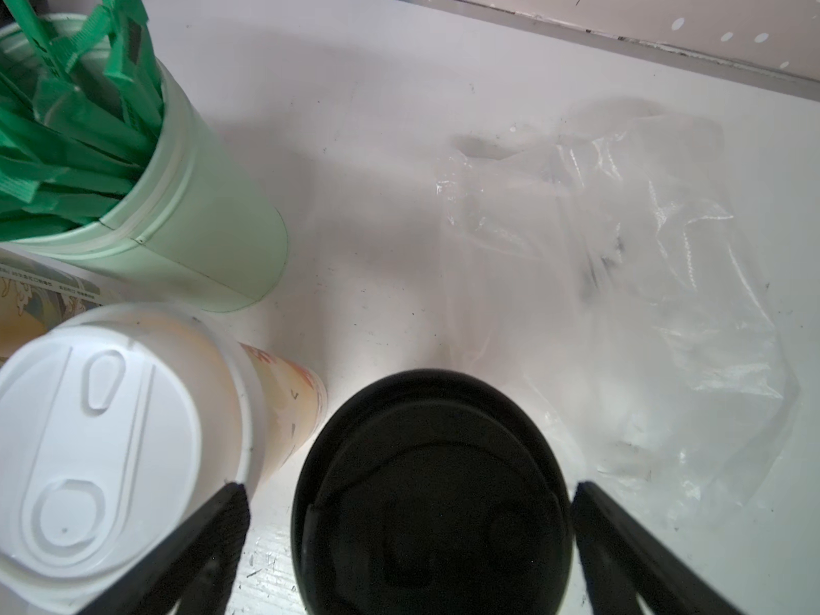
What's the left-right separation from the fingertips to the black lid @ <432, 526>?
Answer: Right: 0.5 centimetres.
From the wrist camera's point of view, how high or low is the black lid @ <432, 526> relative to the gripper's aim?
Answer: Down: 0.8 centimetres.
